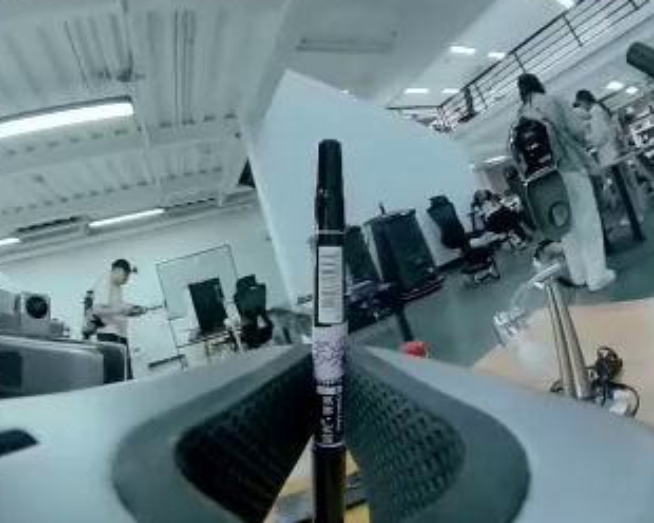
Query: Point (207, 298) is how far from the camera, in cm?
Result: The z-distance from the camera to point (207, 298) is 309.4 centimeters.
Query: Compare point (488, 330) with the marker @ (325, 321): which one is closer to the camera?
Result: Of point (488, 330) and the marker @ (325, 321), the lower depth value goes to the marker @ (325, 321).
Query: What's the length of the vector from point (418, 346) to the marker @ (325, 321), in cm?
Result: In the real scene, point (418, 346) and the marker @ (325, 321) are separated by 33.4 centimeters, point to point.
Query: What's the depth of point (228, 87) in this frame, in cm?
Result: Point (228, 87) is at a depth of 268.1 centimeters.
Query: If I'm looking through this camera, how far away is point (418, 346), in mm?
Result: Looking through the camera, point (418, 346) is about 401 millimeters away.
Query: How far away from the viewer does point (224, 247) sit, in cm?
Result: Looking through the camera, point (224, 247) is about 440.8 centimeters away.
